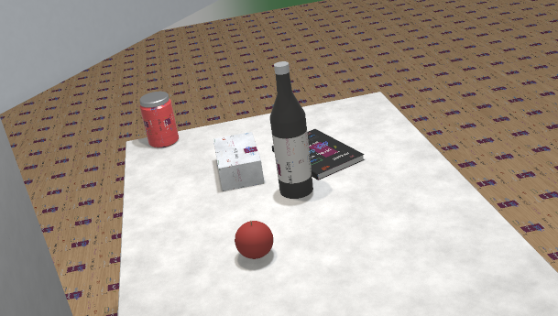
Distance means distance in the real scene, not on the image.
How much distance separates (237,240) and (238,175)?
0.912 feet

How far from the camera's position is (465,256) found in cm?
112.9

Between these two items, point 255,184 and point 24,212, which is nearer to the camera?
point 255,184

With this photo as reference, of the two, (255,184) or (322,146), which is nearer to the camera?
(255,184)

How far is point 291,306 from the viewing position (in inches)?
41.83

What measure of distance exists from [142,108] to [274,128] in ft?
1.60

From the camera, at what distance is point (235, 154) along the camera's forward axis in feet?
4.76

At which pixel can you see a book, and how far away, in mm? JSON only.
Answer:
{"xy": [329, 155], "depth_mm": 1493}

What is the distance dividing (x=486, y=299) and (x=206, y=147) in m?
0.85

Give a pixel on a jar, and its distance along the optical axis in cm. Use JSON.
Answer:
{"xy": [158, 119], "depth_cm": 163.0}

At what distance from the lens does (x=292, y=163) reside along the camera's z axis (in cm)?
132.5

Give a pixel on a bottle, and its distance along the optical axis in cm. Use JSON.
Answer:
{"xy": [289, 138], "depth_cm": 129.7}

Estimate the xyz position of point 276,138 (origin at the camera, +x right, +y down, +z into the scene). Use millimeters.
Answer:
(-6, -41, 1311)

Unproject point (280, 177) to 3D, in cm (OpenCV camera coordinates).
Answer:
(0.4, 4.2, 135.8)

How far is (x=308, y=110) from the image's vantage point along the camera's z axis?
177.8cm

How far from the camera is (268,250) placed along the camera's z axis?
117.1 cm

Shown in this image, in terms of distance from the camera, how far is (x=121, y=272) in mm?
1201

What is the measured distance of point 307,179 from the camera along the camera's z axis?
4.455 ft

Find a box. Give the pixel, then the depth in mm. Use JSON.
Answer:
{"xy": [238, 161], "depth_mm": 1418}

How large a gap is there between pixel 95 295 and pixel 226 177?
4.265 ft
